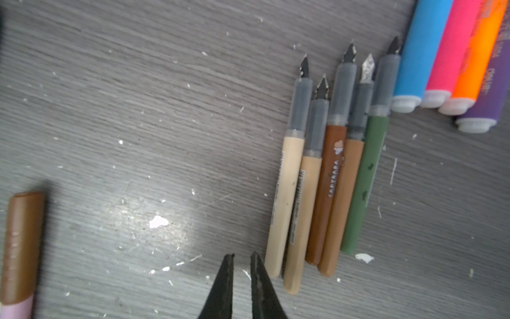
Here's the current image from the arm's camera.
Prompt: Is the pink pen at x=450, y=49 still farther away than 7.7 cm along the line the tool tip is pointing? Reply YES or NO.
Response: NO

Prompt: The tan barcoded pen at x=317, y=116: still ahead of the fingertips after they advance 4.9 cm in the direction they face? Reply YES or NO.
Response: NO

Prompt: What's the lateral misalignment of the tan barcoded pen at x=317, y=116 relative to the jaws, in cm?
Response: Right 4.3 cm

Prompt: What lateral and vertical jog brings the TCP onto the line toward the pink pen at x=450, y=49, in cm?
Response: Right 11.5 cm and up 9.5 cm

Prompt: For alignment with the tan barcoded pen at x=317, y=116, how much vertical motion in the tool frame does the gripper need, in cm?
Response: Up 6.3 cm

